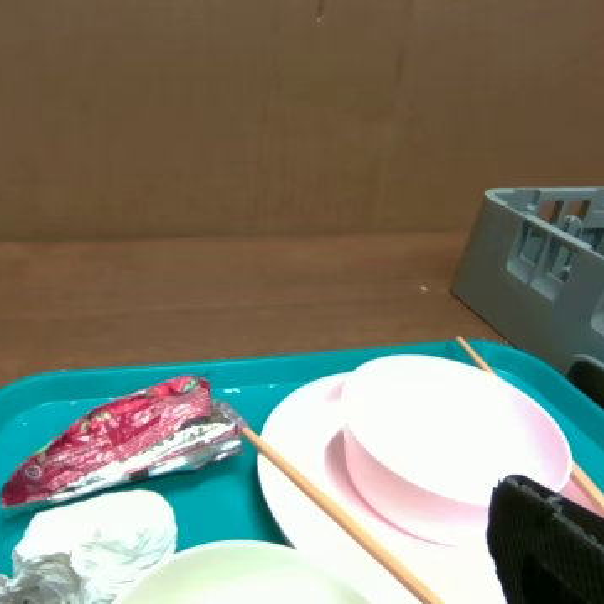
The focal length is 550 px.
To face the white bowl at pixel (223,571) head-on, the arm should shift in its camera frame down.
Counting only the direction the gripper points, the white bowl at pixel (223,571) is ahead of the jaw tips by 7.7 cm.
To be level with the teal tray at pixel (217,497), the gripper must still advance 15.4 cm.
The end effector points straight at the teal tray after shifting 0.8 cm to the left and 15.7 cm down.
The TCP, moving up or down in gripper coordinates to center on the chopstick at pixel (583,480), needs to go 14.8 cm down.
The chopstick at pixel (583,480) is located 29.1 cm from the end effector's fingertips.
